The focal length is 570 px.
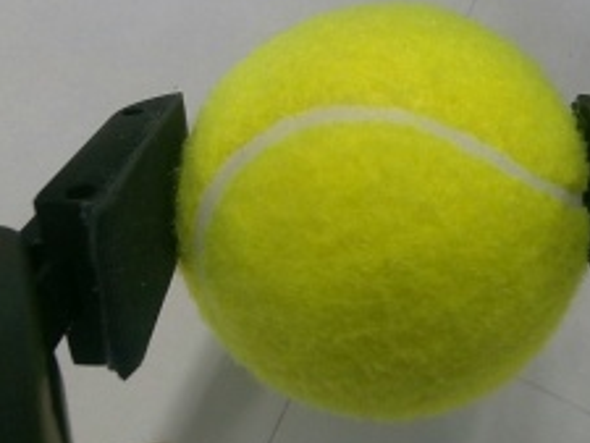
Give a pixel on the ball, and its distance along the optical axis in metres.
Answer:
(381, 208), 0.080 metres

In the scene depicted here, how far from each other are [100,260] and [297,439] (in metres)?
0.09

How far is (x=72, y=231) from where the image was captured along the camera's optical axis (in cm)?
7.8

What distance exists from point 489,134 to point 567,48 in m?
0.16

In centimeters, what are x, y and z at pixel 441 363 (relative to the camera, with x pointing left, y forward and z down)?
(-2.2, 8.6, 2.1)

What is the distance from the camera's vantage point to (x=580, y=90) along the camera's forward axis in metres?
0.20

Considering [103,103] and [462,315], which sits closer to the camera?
[462,315]

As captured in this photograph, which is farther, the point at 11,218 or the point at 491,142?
the point at 11,218

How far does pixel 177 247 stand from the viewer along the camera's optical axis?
10.4 centimetres

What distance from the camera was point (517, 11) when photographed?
0.702ft

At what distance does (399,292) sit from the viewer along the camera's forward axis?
0.08 metres

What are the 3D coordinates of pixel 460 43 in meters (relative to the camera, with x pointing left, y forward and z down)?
(-0.026, 0.086, -0.028)

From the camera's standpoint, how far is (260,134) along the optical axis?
85 mm

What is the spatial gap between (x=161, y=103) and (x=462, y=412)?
0.12 meters

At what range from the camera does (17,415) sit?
54 mm

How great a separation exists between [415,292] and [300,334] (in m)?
0.02

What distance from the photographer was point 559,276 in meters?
0.09

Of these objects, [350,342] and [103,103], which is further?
[103,103]
